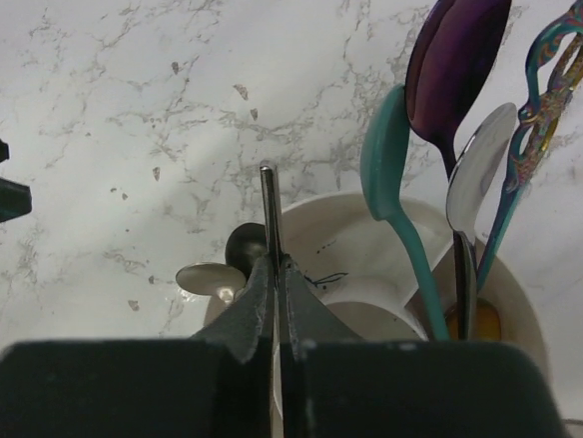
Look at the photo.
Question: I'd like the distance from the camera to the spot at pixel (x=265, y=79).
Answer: 28.8 cm.

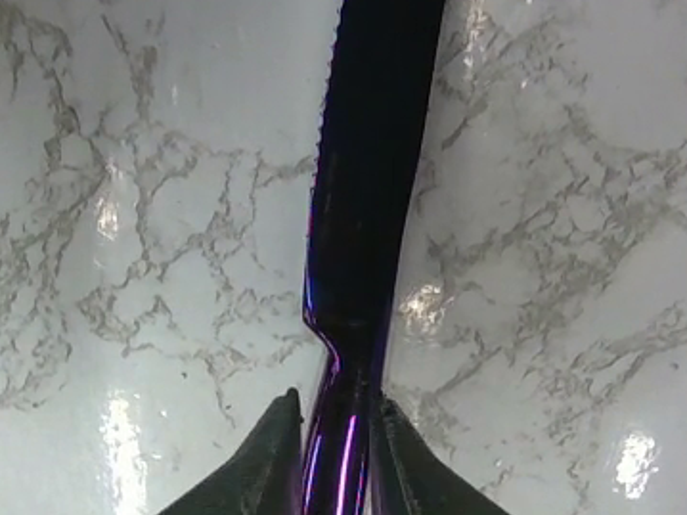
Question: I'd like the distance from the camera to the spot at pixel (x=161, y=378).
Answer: 17.3 cm.

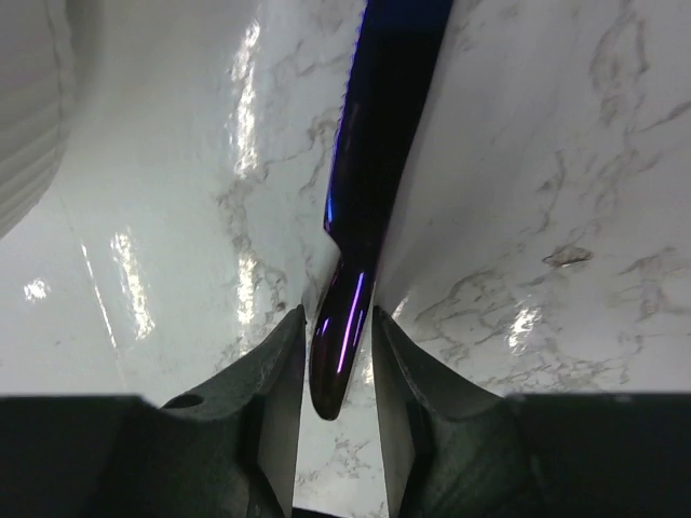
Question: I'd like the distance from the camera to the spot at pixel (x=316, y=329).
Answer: 15.6 cm.

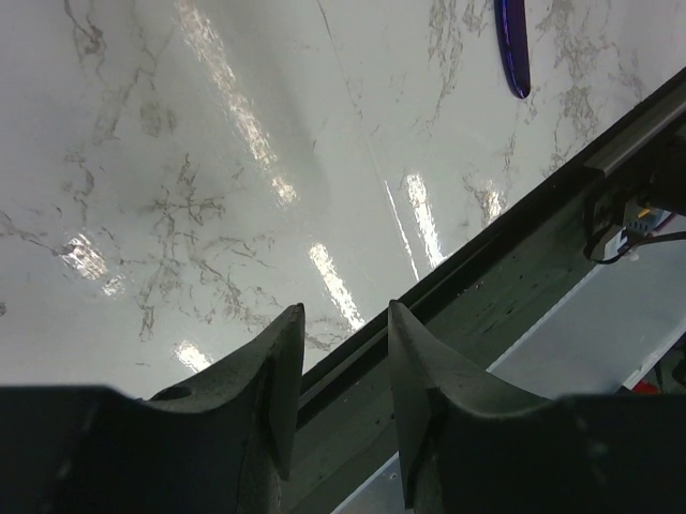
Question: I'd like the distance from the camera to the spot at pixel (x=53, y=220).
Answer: 15.0 cm.

